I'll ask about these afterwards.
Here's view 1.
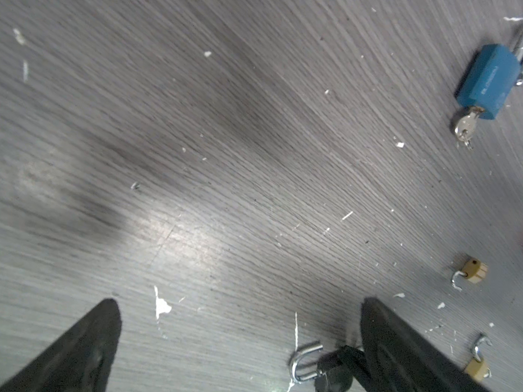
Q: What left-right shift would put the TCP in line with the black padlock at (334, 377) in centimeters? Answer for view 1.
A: 7.7 centimetres to the right
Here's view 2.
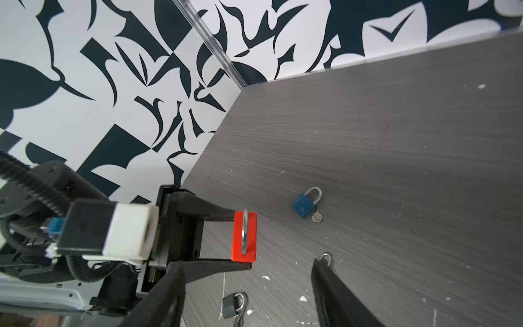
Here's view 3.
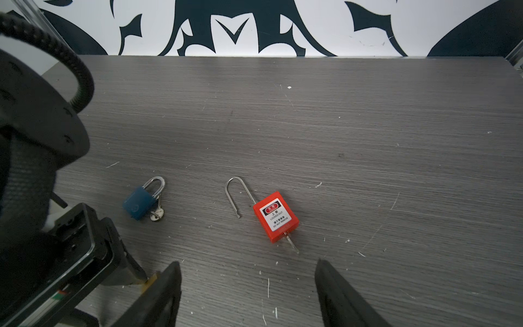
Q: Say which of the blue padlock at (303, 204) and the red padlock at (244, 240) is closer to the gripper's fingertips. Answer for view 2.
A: the red padlock
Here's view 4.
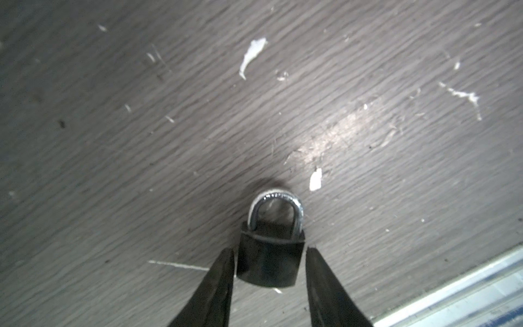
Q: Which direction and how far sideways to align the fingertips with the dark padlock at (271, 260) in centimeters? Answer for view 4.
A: 0.2 centimetres to the right
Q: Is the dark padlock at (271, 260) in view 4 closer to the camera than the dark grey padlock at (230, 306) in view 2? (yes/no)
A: yes
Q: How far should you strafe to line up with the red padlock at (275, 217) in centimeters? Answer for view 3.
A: 3.3 centimetres to the right
